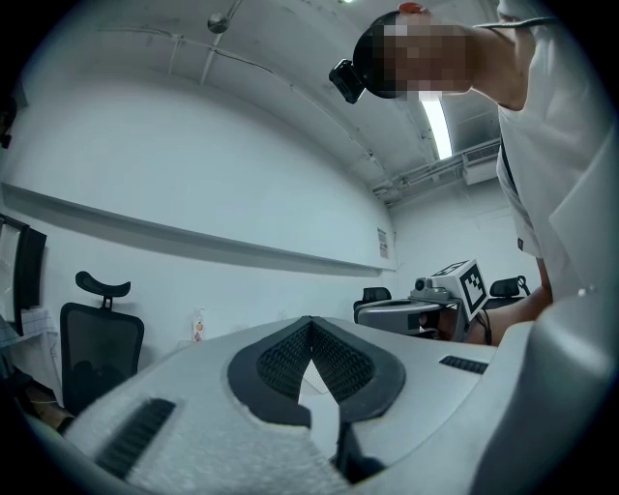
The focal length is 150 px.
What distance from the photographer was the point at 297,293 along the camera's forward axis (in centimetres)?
136.9

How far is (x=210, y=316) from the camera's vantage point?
86.4 cm

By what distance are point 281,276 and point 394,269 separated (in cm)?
237.1

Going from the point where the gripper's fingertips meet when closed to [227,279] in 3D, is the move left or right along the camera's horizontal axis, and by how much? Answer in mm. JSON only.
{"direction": "left", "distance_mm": 609}

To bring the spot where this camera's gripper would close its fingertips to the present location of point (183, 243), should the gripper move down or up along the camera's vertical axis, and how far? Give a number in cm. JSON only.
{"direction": "up", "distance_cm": 8.1}

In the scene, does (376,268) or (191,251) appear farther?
(376,268)

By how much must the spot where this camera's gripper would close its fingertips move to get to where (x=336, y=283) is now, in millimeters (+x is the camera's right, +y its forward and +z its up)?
(328, 1634, -397)

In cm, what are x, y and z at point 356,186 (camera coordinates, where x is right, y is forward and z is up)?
(79.8, 227.9, 102.0)

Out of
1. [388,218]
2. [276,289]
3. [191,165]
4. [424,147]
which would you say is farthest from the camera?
[388,218]

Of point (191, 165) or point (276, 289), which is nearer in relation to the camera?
point (191, 165)

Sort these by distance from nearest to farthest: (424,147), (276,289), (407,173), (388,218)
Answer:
1. (276,289)
2. (424,147)
3. (407,173)
4. (388,218)

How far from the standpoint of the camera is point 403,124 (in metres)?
1.481

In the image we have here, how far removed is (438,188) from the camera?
229.1 centimetres

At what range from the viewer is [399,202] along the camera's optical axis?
291.6 centimetres

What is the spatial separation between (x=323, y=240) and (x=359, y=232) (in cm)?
77.3

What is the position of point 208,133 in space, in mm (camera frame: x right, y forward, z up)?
(-826, 890, 937)

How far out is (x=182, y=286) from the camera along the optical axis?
78.7 cm

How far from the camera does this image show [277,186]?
1.259 metres

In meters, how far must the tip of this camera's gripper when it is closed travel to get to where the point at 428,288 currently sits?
0.181

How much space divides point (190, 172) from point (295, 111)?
1428 mm

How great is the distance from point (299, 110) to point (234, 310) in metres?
2.203

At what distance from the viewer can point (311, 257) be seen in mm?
1492

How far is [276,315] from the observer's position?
118.6cm

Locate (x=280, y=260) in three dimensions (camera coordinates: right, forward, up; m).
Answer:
(-0.261, 1.319, -0.124)

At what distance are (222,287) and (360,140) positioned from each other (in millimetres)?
2307

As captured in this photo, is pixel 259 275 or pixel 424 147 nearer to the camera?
pixel 259 275

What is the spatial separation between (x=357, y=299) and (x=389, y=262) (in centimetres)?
110.3
